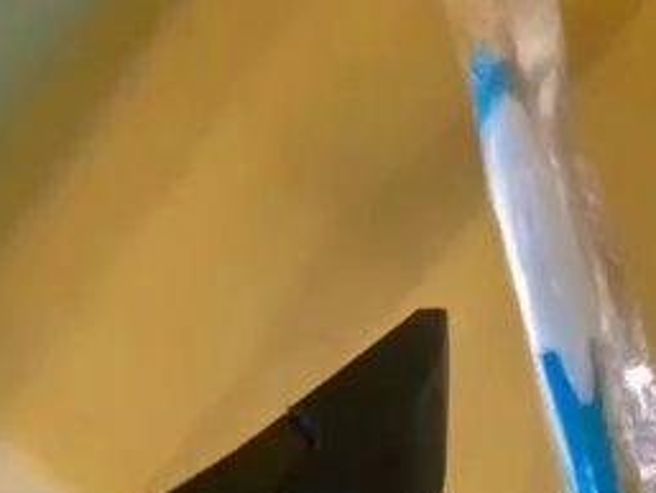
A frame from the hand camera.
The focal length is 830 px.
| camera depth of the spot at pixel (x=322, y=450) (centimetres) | 7.0 |
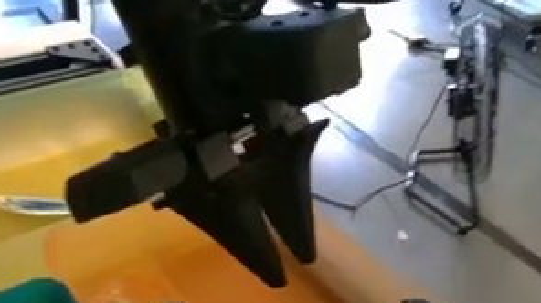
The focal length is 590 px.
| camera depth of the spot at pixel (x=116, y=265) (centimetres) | 44.1 |
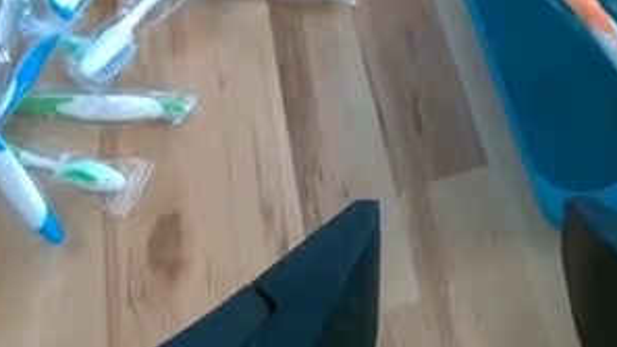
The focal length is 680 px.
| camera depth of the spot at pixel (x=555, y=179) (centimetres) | 27.8 |
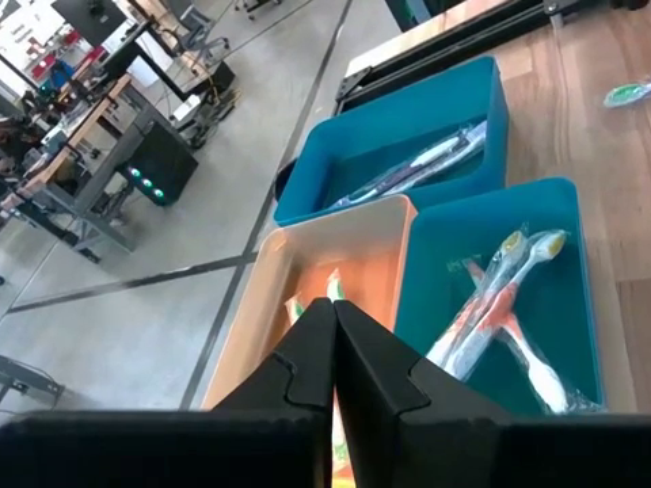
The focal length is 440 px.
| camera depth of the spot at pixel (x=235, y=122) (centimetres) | 382.8 |
